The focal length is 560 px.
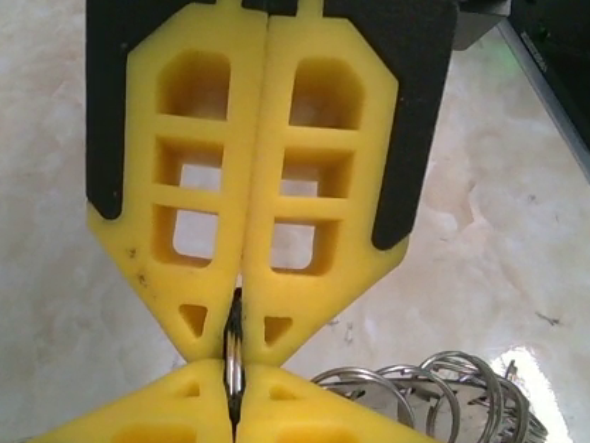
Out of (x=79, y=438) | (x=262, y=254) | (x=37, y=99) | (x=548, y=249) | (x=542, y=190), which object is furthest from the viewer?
(x=37, y=99)

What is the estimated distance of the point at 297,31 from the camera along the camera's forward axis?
77 mm

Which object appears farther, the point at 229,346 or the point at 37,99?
the point at 37,99

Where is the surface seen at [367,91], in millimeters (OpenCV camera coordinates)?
(10, -19, 80)

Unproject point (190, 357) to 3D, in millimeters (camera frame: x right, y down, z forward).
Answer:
(-18, 23, 93)

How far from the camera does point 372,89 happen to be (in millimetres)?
80

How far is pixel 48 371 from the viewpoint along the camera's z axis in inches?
9.87

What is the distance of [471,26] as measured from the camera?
12.3 centimetres

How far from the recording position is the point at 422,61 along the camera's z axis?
80mm

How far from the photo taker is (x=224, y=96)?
0.291 feet

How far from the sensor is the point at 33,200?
1.040ft

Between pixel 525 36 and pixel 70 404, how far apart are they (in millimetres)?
362

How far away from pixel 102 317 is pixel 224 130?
0.701 feet

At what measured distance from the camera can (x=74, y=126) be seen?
1.171 ft

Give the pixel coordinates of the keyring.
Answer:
(429, 395)

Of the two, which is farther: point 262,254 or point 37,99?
point 37,99

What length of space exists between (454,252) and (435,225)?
1.8 cm

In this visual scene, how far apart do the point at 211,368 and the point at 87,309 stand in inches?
8.07
